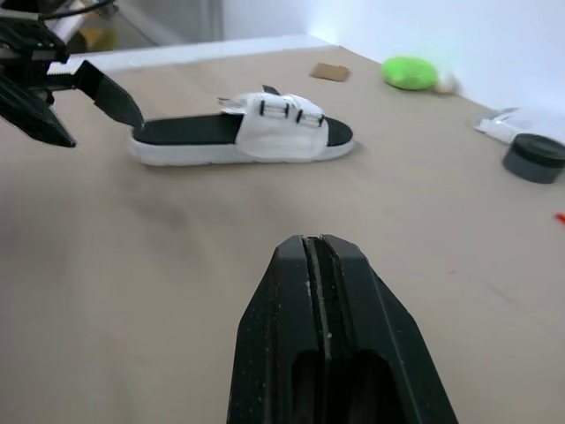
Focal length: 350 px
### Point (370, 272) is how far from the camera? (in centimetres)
The depth is 7.2 cm.

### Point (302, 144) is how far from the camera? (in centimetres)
The depth is 41.1 cm.

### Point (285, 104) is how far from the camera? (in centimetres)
The depth is 38.3 cm.

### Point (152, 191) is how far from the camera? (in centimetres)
The depth is 34.7 cm.

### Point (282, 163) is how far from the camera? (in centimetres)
The depth is 40.2 cm.

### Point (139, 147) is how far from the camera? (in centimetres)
The depth is 36.4 cm.

